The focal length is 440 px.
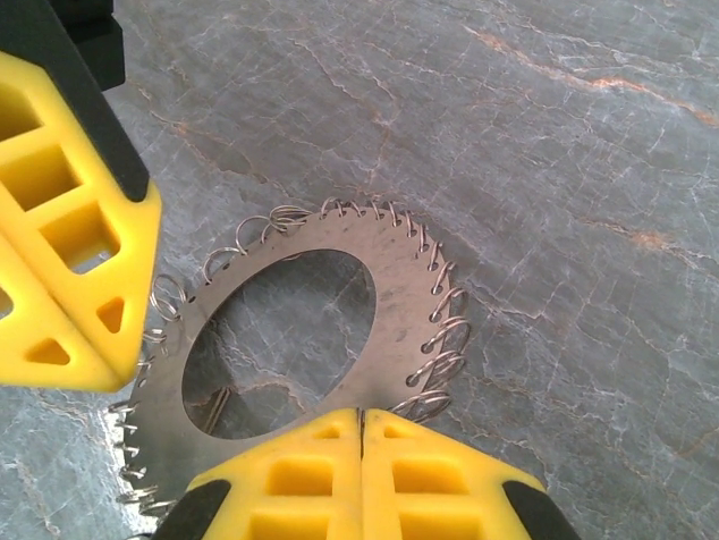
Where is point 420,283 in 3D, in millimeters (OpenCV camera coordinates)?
(21, 4, 153)

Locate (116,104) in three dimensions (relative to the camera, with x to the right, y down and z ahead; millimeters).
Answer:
(-156, -106, 282)

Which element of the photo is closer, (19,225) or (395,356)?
(19,225)

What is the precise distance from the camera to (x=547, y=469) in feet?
0.59

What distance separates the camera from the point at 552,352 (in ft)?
0.66

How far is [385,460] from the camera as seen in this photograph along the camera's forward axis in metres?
0.07

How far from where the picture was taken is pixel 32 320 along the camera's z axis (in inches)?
2.96

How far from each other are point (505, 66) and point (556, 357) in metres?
0.19

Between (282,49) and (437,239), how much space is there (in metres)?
0.18

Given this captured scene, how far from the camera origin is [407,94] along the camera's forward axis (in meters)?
0.28

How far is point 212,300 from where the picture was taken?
214 mm

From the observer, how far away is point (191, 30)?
12.25 inches

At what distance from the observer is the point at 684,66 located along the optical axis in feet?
0.90

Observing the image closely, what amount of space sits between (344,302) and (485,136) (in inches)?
5.15

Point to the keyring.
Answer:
[388, 280]

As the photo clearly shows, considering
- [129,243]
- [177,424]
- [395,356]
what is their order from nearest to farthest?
[129,243] < [395,356] < [177,424]

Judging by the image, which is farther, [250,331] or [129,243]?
[250,331]

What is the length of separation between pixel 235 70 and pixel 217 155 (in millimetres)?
72
